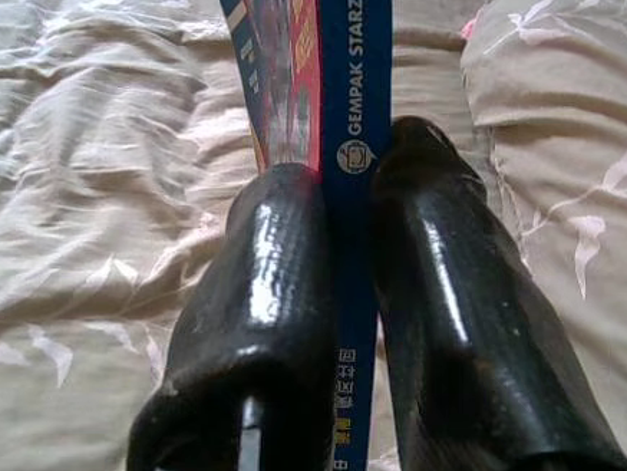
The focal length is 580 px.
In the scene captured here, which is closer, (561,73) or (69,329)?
(69,329)

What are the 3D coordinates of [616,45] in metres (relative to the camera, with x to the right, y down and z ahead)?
(0.251, -0.158, 0.465)

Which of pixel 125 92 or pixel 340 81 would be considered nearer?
pixel 340 81

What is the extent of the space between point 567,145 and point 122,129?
1.216 ft

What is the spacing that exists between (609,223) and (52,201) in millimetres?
408

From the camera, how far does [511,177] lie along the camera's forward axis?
1.500 ft

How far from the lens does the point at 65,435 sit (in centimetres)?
34.0

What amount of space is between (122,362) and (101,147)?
206 mm

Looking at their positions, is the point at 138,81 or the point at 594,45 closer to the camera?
the point at 594,45

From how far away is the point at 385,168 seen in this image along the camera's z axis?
3.15 inches

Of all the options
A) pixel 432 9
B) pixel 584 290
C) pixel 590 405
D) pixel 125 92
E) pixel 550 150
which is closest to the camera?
pixel 590 405

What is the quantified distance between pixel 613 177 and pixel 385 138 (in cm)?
36.6

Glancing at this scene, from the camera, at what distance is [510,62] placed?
19.56 inches

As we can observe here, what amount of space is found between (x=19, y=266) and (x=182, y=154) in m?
0.161

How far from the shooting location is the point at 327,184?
8.4 centimetres

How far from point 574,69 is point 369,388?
0.430 metres

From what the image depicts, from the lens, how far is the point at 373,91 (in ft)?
0.255

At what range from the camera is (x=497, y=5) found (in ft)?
1.858

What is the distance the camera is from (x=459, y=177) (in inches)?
3.01

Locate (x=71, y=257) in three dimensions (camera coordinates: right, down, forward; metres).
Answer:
(-0.176, 0.016, 0.417)

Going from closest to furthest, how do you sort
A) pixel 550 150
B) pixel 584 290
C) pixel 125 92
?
pixel 584 290 < pixel 550 150 < pixel 125 92

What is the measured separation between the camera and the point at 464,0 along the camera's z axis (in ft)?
2.319

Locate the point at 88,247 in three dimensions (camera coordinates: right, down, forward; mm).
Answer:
(-166, 9, 424)
